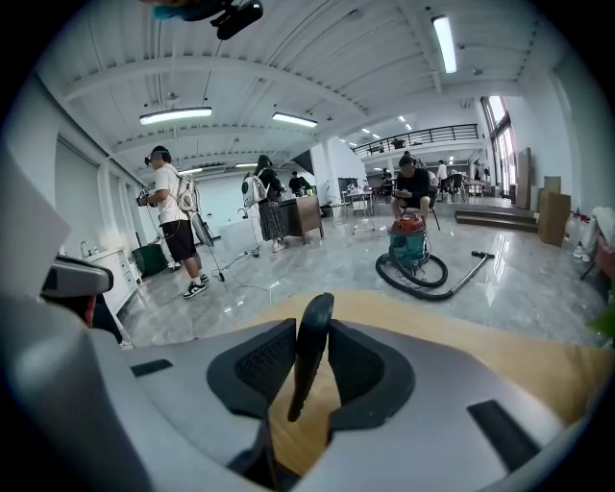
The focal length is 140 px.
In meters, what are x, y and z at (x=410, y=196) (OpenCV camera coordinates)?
(1.278, -0.648, 1.564)

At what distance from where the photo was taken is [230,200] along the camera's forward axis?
4995 mm

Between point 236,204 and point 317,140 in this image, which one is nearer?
point 317,140

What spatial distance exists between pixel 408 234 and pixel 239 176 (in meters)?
5.956

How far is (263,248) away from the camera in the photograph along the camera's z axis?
8.543ft

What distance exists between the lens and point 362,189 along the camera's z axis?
223.5 cm

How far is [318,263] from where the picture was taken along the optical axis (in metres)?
1.586

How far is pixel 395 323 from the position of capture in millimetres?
211

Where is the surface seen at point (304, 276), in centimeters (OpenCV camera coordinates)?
(-5.1, 27.5, 138.4)

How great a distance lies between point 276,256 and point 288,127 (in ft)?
12.325

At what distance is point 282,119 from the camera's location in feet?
8.162

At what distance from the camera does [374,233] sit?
225.4 cm

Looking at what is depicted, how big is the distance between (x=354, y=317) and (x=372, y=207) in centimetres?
423.2

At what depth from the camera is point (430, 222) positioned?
91.45 inches

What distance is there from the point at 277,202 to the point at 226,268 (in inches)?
50.64

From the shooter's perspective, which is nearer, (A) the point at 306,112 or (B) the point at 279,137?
(A) the point at 306,112

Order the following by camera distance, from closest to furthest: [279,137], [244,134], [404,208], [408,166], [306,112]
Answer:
1. [408,166]
2. [404,208]
3. [306,112]
4. [244,134]
5. [279,137]
